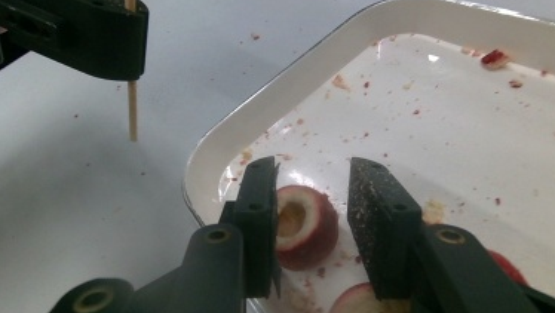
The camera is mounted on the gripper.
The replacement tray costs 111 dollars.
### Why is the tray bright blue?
It's actually white or cream

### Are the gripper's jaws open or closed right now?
Open

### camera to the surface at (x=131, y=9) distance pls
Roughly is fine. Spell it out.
four inches

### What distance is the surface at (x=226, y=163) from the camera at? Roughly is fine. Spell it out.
six inches

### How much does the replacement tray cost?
The replacement tray costs 111 dollars.

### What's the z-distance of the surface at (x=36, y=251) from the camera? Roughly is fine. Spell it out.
seven inches

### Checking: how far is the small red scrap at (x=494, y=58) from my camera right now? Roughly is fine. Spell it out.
five inches

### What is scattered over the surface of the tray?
Reddish and tan crumbs

